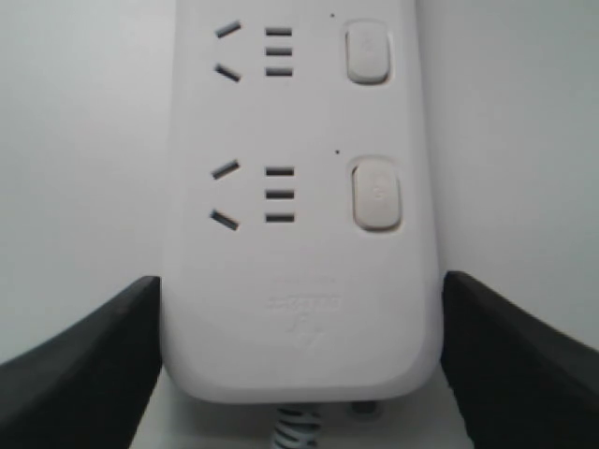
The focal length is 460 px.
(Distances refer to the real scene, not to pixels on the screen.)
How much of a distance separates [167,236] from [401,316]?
0.185ft

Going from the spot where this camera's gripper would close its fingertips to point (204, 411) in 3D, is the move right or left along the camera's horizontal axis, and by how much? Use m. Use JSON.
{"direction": "left", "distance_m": 0.028}

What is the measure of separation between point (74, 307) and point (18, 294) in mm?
17

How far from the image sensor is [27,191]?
0.143m

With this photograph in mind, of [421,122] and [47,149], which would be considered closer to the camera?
[421,122]

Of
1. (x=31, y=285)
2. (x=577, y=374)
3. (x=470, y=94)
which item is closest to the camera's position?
(x=577, y=374)

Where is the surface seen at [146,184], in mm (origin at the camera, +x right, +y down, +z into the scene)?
(-47, -6, 145)

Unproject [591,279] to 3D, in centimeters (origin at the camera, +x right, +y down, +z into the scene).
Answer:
(9.2, 2.4, 14.5)

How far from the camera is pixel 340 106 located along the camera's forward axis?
114 mm

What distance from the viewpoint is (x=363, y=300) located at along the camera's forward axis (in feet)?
0.337

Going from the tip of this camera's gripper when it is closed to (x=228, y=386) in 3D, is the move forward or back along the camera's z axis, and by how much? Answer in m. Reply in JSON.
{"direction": "back", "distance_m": 0.022}

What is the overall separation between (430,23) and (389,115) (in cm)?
7.0

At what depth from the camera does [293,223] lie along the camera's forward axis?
0.106 metres

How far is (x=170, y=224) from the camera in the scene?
0.349 ft

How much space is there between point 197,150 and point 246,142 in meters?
0.012

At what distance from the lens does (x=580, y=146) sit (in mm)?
157

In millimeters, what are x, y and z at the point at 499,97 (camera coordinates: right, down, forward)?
(69, -36, 160)

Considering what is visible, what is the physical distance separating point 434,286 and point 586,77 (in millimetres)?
110

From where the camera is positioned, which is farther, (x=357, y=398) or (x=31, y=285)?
(x=31, y=285)

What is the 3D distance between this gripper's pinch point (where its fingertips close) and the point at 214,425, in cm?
3.9

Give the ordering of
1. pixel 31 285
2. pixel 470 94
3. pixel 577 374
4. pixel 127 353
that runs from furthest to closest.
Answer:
pixel 470 94 → pixel 31 285 → pixel 127 353 → pixel 577 374

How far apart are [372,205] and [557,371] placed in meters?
0.049

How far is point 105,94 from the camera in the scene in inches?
5.97

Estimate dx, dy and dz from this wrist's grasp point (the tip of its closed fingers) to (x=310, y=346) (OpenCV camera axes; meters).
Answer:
(0.001, -0.001, -0.020)

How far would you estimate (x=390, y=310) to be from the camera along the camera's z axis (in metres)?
0.103

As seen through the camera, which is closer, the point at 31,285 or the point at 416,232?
the point at 416,232

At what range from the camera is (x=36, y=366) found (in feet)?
0.247
